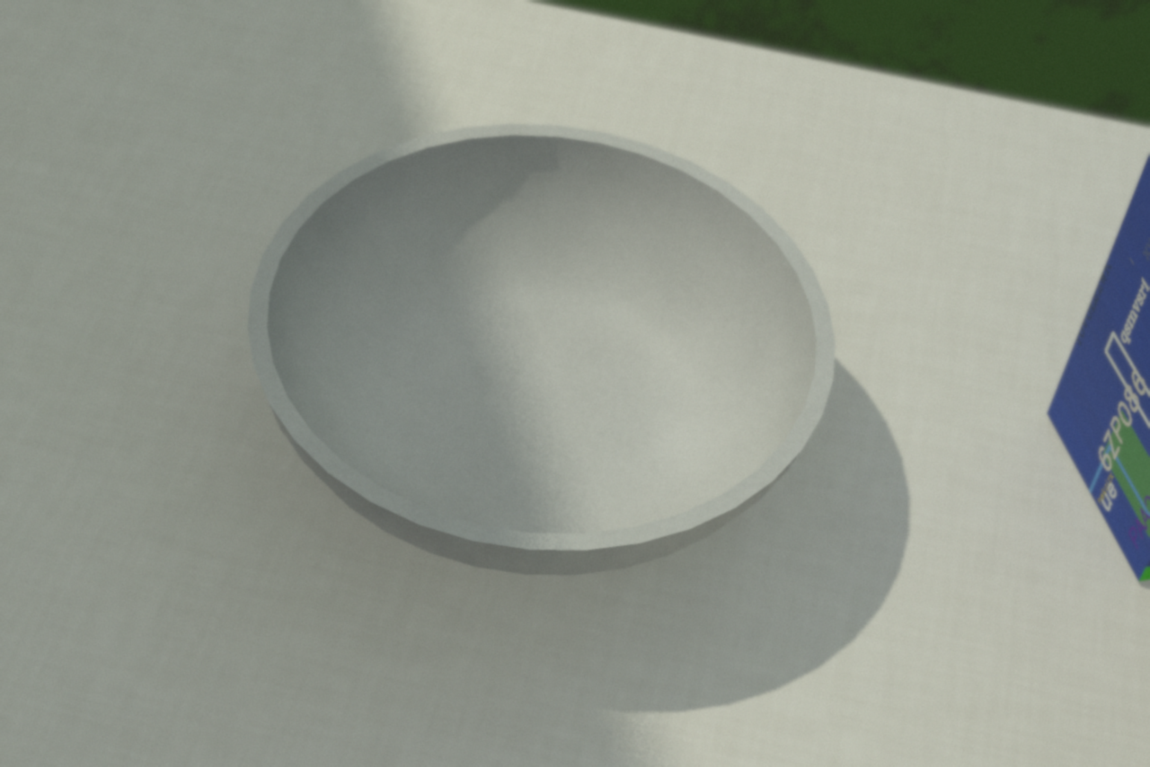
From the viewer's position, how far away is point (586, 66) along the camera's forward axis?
0.406 m

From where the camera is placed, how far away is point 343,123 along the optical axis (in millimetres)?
388

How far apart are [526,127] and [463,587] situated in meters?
0.083

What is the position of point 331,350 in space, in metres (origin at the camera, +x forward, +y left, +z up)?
(0.333, 0.040, 0.005)

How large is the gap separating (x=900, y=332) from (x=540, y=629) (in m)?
0.094

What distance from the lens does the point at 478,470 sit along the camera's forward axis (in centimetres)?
32.8

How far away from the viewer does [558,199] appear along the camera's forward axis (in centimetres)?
35.3

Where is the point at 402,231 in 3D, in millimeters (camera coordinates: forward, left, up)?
(347, 30, 26)

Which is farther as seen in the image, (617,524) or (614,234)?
(614,234)

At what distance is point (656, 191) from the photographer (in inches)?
13.74

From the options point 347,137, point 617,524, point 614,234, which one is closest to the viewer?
point 617,524

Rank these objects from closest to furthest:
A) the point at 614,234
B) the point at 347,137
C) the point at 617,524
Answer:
the point at 617,524
the point at 614,234
the point at 347,137

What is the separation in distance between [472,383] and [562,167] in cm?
4.2

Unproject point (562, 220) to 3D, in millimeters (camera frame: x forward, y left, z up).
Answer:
(354, 2, 29)

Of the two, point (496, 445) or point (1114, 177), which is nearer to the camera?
point (496, 445)

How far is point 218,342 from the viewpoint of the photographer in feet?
1.138

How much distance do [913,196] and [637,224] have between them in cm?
6.6

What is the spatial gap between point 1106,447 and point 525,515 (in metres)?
0.097

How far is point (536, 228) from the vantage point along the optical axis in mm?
354

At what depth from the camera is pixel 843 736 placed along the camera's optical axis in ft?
0.998

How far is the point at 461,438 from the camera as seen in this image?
33.2 centimetres

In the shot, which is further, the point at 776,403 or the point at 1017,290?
the point at 1017,290

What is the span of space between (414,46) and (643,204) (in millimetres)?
79
